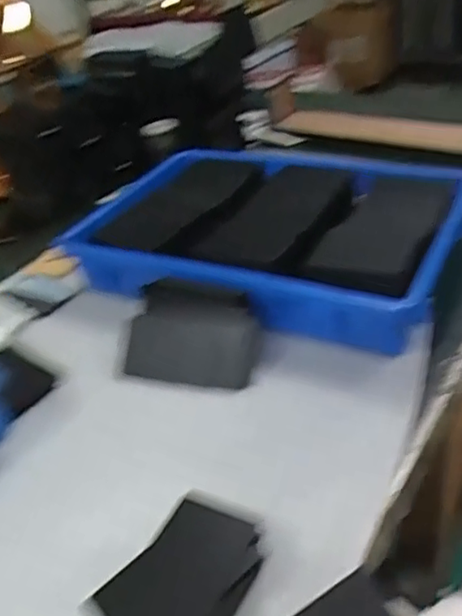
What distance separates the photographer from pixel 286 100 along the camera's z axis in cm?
86.7

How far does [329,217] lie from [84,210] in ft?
1.193

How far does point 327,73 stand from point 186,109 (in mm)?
331

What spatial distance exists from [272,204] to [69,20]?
1507 millimetres

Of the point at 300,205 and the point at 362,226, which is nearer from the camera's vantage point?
the point at 362,226

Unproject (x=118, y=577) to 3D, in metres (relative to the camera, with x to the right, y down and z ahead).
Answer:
(-0.063, 0.153, 0.344)

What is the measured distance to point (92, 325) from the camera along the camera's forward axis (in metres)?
0.581

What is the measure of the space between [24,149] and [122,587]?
58.4 centimetres

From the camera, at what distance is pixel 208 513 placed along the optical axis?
14.27 inches

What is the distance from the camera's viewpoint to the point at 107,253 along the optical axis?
568 mm

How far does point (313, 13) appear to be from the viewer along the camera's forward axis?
84.69 inches

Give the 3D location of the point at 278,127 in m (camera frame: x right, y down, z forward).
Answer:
(0.070, -0.262, 0.866)

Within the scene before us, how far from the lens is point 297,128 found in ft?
2.824

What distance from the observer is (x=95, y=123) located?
30.92 inches

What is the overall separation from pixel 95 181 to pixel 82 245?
10.69 inches

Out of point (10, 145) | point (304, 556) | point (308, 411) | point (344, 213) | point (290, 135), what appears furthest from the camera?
point (290, 135)

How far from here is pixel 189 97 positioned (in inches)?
32.92

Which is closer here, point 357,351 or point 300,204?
point 357,351

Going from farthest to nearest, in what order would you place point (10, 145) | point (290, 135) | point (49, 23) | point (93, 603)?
point (49, 23) → point (290, 135) → point (10, 145) → point (93, 603)

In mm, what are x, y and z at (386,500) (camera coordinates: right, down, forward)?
(105, 129, 396)

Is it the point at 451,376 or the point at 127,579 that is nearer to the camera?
the point at 127,579

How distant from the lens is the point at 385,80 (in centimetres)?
268.9

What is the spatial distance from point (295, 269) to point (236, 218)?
0.154 m
